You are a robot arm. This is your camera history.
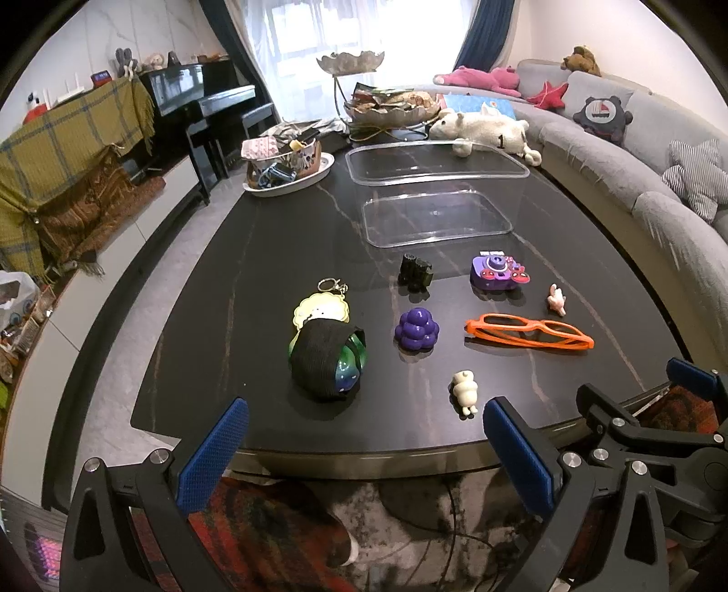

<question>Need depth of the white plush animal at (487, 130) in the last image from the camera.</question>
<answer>The depth at the white plush animal at (487, 130) in the last image is 54.2 cm.</answer>
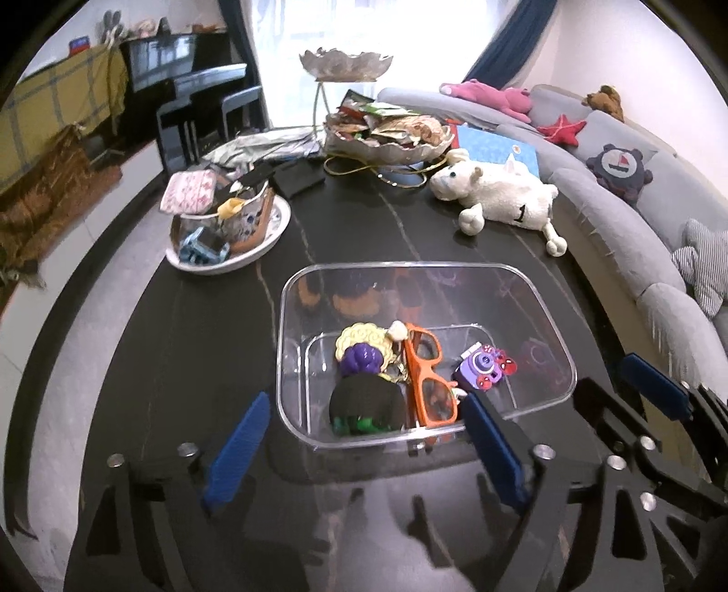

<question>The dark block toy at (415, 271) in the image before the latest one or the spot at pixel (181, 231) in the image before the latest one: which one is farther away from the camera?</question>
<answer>Measured from the camera, the farther of the dark block toy at (415, 271) in the image before the latest one and the spot at pixel (181, 231) in the image before the latest one is the spot at pixel (181, 231) in the image before the latest one.</answer>
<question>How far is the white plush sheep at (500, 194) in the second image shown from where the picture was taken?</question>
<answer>The depth at the white plush sheep at (500, 194) in the second image shown is 44.4 cm.</answer>
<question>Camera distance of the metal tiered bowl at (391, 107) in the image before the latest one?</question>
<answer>The depth at the metal tiered bowl at (391, 107) in the image before the latest one is 57.8 cm.</answer>
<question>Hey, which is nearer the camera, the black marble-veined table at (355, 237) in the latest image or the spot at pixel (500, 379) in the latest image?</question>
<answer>Between the black marble-veined table at (355, 237) in the latest image and the spot at pixel (500, 379) in the latest image, the one closer to the camera is the spot at pixel (500, 379) in the latest image.</answer>
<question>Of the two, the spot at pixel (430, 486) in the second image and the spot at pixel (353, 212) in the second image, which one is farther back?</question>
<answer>Between the spot at pixel (353, 212) in the second image and the spot at pixel (430, 486) in the second image, the one that lies farther from the camera is the spot at pixel (353, 212) in the second image.</answer>
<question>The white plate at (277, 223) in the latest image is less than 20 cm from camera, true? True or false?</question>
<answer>False</answer>
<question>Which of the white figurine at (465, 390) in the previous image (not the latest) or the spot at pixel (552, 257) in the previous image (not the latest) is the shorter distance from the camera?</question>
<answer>Between the white figurine at (465, 390) in the previous image (not the latest) and the spot at pixel (552, 257) in the previous image (not the latest), the lens is nearest to the white figurine at (465, 390) in the previous image (not the latest).</answer>
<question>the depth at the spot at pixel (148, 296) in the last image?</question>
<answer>The spot at pixel (148, 296) in the last image is at a depth of 32.3 cm.</answer>
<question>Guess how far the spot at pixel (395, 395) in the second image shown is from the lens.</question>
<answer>Seen from the camera, the spot at pixel (395, 395) in the second image shown lies at a depth of 20.8 cm.</answer>
